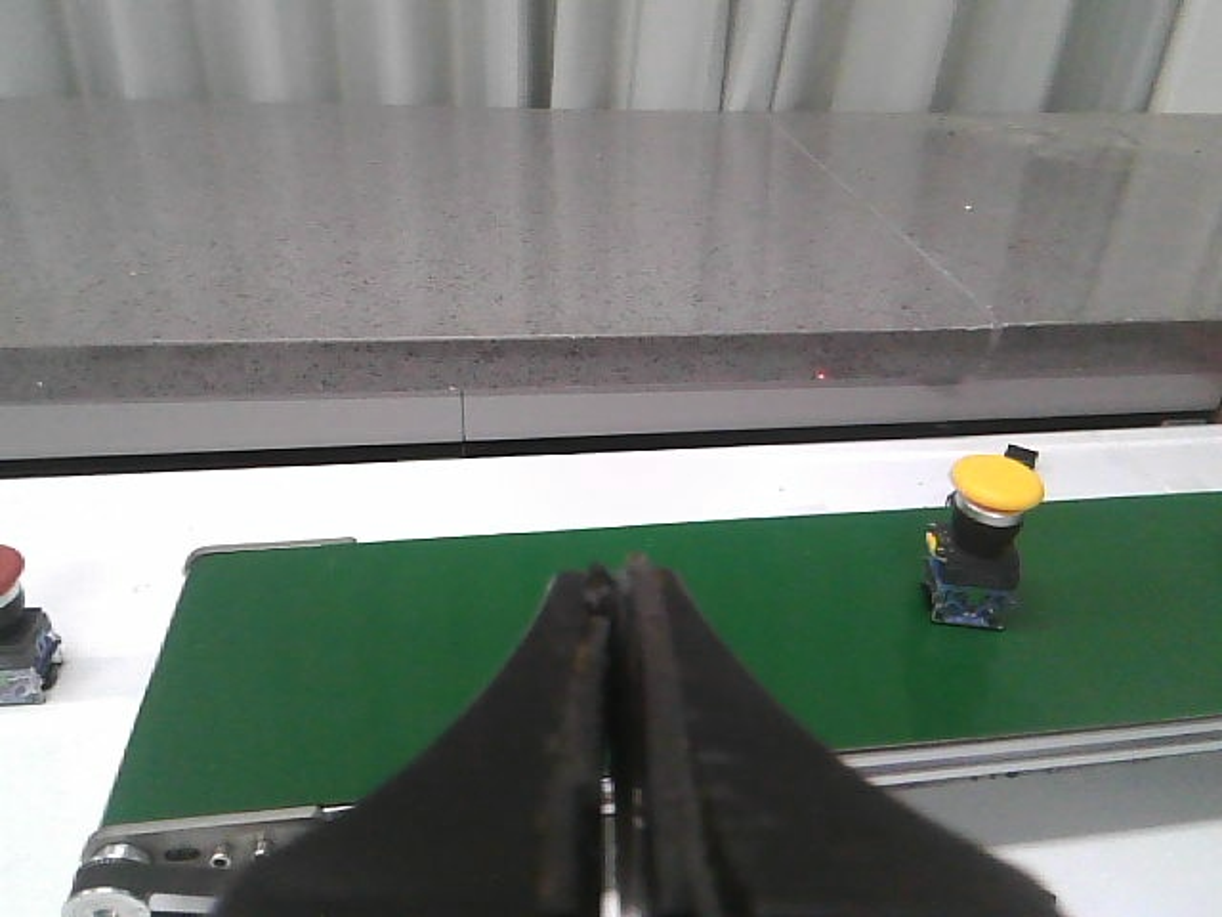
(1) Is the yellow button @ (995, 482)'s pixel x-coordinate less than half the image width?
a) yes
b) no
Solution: b) no
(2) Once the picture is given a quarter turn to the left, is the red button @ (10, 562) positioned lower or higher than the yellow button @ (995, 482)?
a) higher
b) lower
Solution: b) lower
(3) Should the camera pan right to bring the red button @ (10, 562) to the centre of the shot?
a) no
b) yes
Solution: a) no
